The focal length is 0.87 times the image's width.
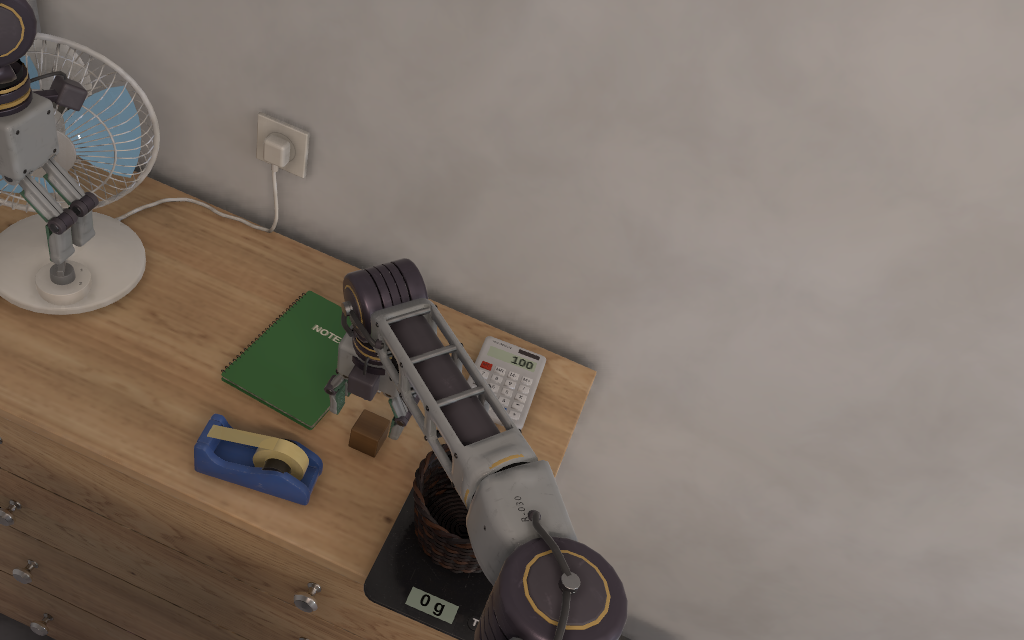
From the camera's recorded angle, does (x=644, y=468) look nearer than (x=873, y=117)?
No

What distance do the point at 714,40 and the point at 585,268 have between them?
39.4cm

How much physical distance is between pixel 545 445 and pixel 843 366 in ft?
1.440

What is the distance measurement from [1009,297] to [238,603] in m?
1.119

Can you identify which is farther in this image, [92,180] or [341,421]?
[92,180]

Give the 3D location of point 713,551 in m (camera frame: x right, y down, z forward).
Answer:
(0.368, 0.423, 1.632)

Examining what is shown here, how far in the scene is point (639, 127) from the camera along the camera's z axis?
1.141 meters

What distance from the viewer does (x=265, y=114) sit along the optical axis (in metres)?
1.330

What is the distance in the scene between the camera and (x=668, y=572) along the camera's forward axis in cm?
171.9

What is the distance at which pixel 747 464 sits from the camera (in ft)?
4.793

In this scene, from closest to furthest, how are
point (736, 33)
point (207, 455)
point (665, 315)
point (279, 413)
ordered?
point (736, 33) < point (207, 455) < point (279, 413) < point (665, 315)

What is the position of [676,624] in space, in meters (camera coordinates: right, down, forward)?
(0.335, 0.621, 1.821)

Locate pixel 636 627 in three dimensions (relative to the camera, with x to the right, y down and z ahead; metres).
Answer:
(0.262, 0.646, 1.878)

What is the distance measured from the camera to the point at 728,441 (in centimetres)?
144.2

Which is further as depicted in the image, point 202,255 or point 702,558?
point 702,558

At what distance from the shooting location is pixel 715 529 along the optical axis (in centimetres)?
159.1

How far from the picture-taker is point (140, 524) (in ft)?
4.034

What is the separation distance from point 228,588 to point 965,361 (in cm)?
106.3

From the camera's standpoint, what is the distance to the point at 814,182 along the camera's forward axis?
1.109m

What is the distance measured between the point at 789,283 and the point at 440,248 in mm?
521

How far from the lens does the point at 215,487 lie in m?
1.120

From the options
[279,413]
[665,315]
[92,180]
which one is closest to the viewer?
[279,413]

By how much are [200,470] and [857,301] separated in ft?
2.896
